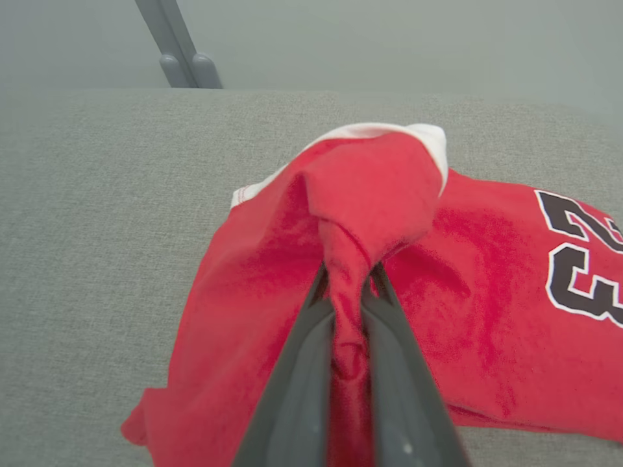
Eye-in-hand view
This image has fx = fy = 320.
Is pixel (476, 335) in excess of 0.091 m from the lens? yes
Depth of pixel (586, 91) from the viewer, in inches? Its depth is about 21.0 in.
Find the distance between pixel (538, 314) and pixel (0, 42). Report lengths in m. Best guess: 1.001 m.
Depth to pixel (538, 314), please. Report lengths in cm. Estimated at 17.6 cm.
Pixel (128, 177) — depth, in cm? The camera is 28.7 cm from pixel (128, 177).
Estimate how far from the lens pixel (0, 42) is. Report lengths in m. Looks like 0.654 m.
